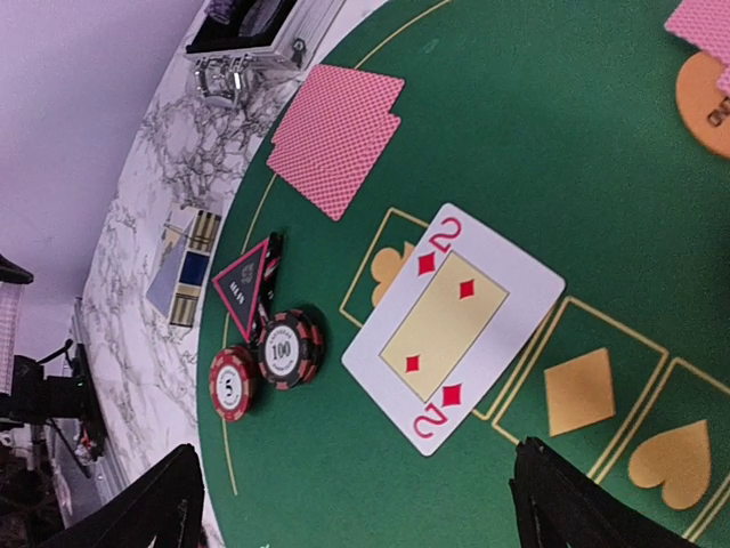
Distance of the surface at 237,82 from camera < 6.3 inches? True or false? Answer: false
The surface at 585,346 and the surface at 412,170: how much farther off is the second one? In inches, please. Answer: 2.4 inches.
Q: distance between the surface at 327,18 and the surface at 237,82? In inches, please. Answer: Roughly 3.4 inches in a straight line.
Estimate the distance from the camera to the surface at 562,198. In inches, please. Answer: Its depth is about 5.2 inches.
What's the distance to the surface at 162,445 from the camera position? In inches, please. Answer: 11.6 inches from the camera.
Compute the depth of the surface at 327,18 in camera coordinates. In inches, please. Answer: I'd estimate 9.7 inches.
